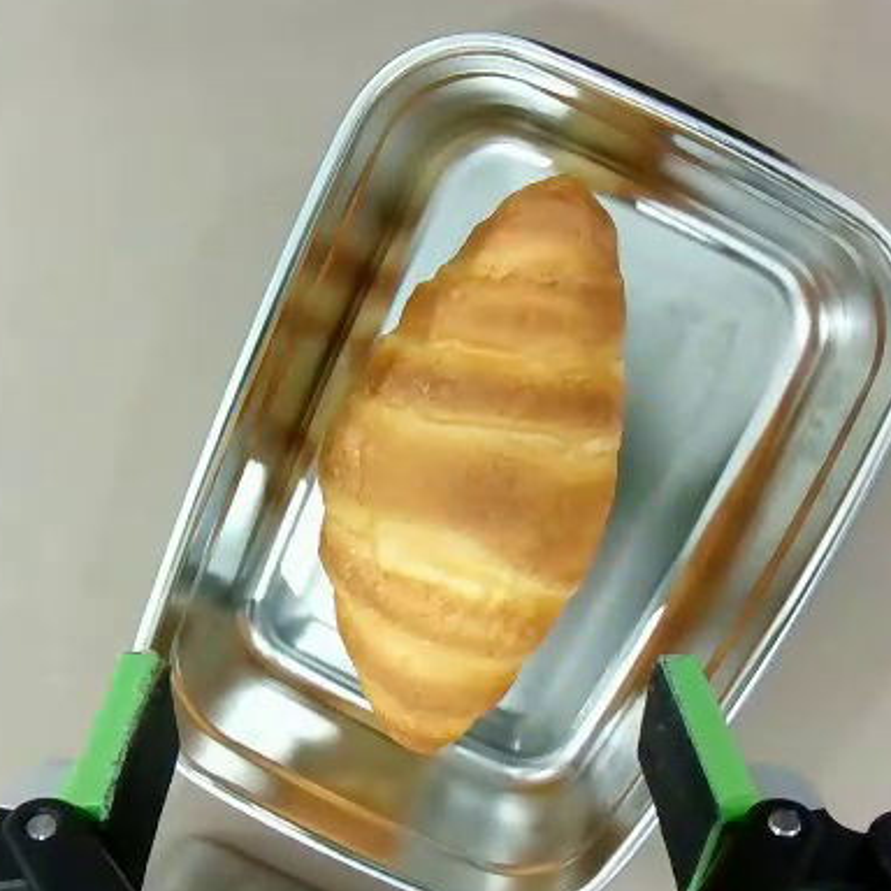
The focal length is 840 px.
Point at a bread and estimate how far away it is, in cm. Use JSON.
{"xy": [469, 446], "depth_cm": 17.5}
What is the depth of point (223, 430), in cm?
17.6
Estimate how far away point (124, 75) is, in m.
0.219
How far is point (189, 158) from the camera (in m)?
0.220
